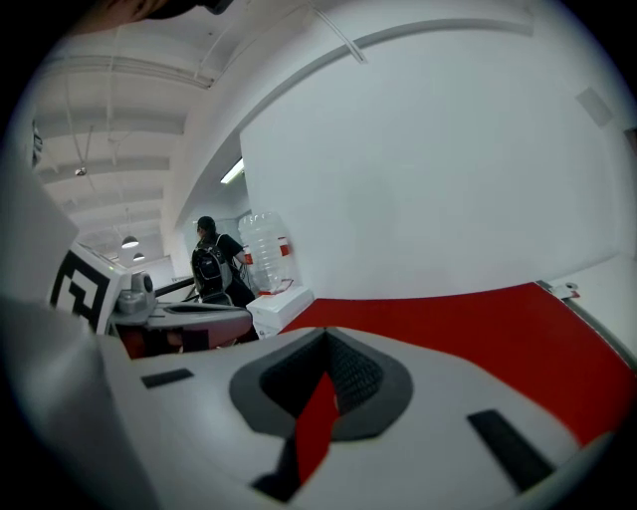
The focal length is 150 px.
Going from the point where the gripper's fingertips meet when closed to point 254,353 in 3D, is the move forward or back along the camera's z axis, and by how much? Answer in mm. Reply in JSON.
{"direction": "back", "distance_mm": 44}

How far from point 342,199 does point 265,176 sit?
1.837ft

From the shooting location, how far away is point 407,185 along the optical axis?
1.756 ft

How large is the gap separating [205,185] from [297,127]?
5.476 ft

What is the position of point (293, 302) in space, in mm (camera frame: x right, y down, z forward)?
(-145, 255, 750)

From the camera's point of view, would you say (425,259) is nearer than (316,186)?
Yes

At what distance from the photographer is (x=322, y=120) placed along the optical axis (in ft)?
2.04

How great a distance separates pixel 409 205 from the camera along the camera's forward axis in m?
0.55

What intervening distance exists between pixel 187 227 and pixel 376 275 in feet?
14.68

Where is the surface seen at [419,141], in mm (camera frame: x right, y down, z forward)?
(399, -452, 464)

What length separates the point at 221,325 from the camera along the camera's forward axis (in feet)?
0.34

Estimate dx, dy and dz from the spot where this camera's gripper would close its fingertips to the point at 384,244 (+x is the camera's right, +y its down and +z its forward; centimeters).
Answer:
(28.8, -9.1, 53.0)

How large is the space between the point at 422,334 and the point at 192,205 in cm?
312.0

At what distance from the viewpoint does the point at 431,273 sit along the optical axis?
0.56m

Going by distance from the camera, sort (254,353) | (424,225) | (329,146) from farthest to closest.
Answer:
(329,146)
(424,225)
(254,353)

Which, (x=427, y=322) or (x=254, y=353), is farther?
(x=427, y=322)

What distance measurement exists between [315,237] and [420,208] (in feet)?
1.70

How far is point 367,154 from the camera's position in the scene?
577mm

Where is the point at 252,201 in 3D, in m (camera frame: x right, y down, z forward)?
(-0.489, -0.365, 0.983)

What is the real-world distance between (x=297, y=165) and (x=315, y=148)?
0.14m

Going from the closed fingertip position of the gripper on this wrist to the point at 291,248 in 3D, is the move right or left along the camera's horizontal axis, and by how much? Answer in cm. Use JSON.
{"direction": "left", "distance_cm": 17.4}

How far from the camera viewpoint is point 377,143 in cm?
54.5

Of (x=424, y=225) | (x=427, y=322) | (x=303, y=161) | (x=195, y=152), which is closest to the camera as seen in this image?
(x=427, y=322)

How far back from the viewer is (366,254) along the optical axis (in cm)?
68.7

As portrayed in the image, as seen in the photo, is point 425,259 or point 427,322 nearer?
point 427,322

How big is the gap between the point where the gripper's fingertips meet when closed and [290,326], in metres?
0.64

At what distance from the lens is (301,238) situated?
2.771 ft
